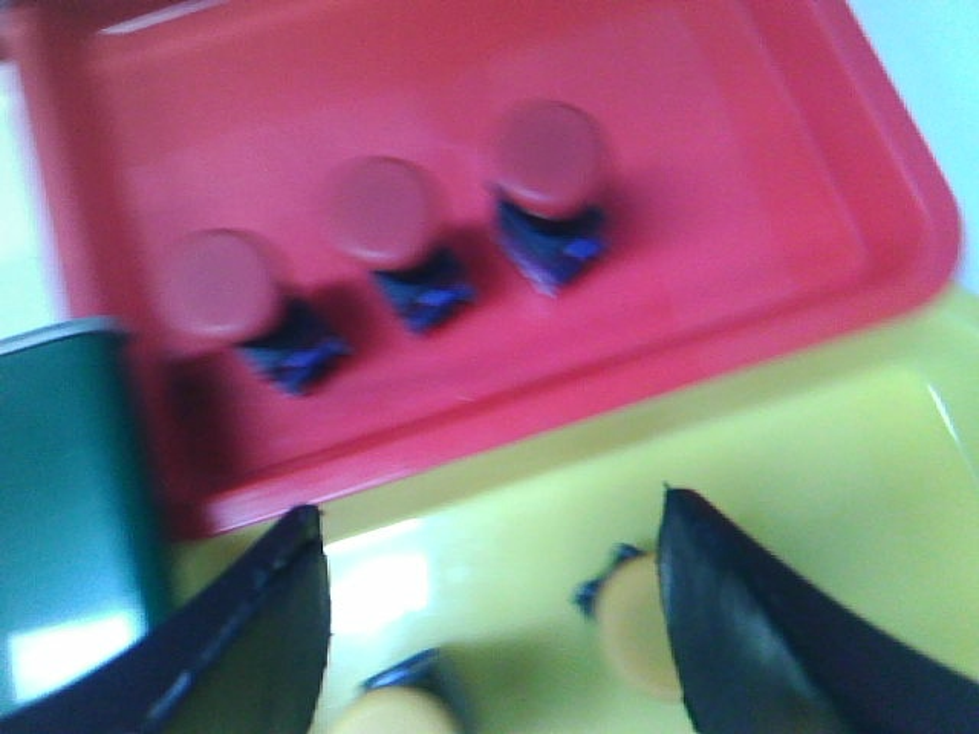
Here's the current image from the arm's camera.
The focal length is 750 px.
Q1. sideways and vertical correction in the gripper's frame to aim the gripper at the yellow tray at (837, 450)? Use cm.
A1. The gripper should go 13.5 centimeters right and 6.8 centimeters down.

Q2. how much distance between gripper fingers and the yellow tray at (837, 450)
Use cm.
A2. roughly 22.0 centimeters

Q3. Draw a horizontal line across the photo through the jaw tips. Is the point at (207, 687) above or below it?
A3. The point at (207, 687) appears below the jaw tips in the photo.

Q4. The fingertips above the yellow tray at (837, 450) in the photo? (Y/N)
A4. N.

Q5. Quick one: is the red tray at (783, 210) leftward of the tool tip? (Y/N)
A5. N

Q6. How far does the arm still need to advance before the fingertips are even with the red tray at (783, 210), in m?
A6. 0.220 meters from the fingertips.

